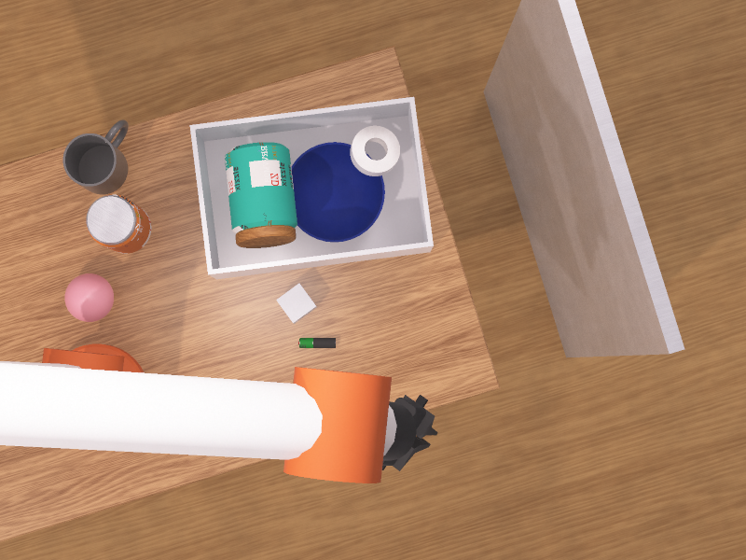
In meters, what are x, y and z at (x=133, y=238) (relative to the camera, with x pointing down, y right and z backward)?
(-0.055, -0.317, -2.137)

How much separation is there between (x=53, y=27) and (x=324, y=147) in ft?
3.390

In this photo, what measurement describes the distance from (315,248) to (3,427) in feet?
2.499

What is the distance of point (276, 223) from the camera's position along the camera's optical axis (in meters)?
2.127

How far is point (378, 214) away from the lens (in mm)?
2203

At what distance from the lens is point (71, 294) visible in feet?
7.180

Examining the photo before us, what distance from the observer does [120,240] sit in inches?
83.12

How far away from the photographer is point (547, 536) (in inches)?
118.02

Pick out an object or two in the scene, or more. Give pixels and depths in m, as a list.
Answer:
- ball [89,297]: 2.182 m
- mug [98,161]: 2.254 m

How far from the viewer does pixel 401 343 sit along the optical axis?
224.6cm

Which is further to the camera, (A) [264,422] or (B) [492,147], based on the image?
(B) [492,147]

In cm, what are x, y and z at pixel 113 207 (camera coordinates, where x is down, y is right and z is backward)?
(-9.5, -34.0, -211.3)

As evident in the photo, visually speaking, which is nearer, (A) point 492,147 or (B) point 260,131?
(B) point 260,131

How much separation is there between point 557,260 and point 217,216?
0.717m

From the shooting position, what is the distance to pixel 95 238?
2.112 meters

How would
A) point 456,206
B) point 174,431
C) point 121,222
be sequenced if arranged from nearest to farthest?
point 174,431 → point 121,222 → point 456,206

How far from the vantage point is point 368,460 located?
1697 millimetres

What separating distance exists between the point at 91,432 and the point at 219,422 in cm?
13.0
